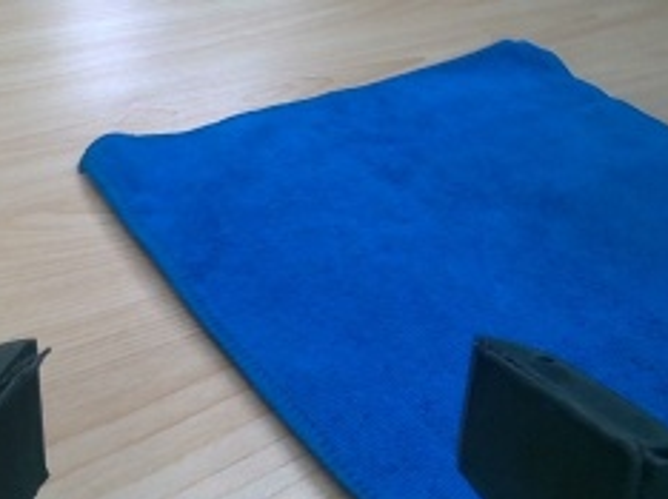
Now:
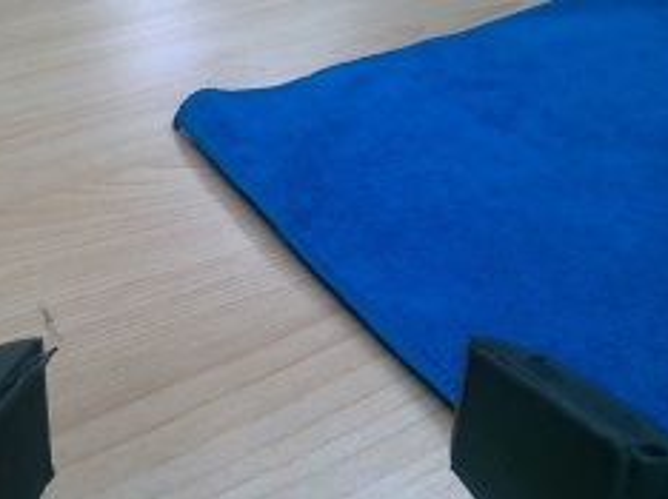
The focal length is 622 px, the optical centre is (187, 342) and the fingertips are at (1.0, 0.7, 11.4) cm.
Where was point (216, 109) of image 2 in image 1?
[120, 155]
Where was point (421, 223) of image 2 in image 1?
[312, 278]
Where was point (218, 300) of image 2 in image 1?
[108, 355]
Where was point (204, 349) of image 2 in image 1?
[89, 406]
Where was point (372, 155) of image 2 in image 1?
[271, 207]
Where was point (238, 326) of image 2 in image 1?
[125, 382]
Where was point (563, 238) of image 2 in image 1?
[444, 296]
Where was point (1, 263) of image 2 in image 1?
out of view
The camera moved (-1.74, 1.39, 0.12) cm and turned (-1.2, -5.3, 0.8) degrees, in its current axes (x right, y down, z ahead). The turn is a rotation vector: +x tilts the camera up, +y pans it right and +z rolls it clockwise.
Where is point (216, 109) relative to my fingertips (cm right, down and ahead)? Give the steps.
Same point in image 1: (120, 155)
Lens distortion: small
Corrected for the turn = (120, 155) rotated by (1.2, 5.3, -0.8) degrees = (175, 142)
Disparity in x = 175 - 216 = -41 px
Pixels from centre = 175 - 187 = -12 px
Depth = (focal length · move right - pixels from centre · move ahead) / disparity = (622 · (-1.74) - (-12) · 0.12) / (-41) = (-1082.28 - (-1.44)) / (-41) = -1080.84 / (-41) = 26.4 cm
Right of the camera = (x - centre x) · depth / focal length = (216 - 187) · 26.4 / 622 = 1.2 cm
Down from the camera = (y - centre y) · depth / focal length = (109 - 342) · 26.4 / 622 = -9.9 cm
From the fingertips = (right, down, depth) - fingertips = (1.2, -9.9, 26.4) - (1.0, 0.7, 11.4) = (0.2, -10.6, 15.0) cm
If I closed now, would that point be between the fingertips? no
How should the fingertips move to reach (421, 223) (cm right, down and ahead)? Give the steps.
Same point in image 1: (312, 278)
Lens distortion: small
Corrected for the turn = (312, 278) rotated by (1.2, 5.3, -0.8) degrees = (373, 261)
Disparity in x = 373 - 421 = -48 px
Pixels from centre = 373 - 187 = 186 px
Depth = (focal length · move right - pixels from centre · move ahead) / disparity = (622 · (-1.74) - 186 · 0.12) / (-48) = (-1082.28 - 22.32) / (-48) = -1104.6 / (-48) = 23.0 cm
Right of the camera = (x - centre x) · depth / focal length = (421 - 187) · 23.0 / 622 = 8.7 cm
Down from the camera = (y - centre y) · depth / focal length = (223 - 342) · 23.0 / 622 = -4.4 cm
From the fingertips = (right, down, depth) - fingertips = (8.7, -4.4, 23.0) - (1.0, 0.7, 11.4) = (7.7, -5.1, 11.6) cm
If I closed now, would that point be between the fingertips? no
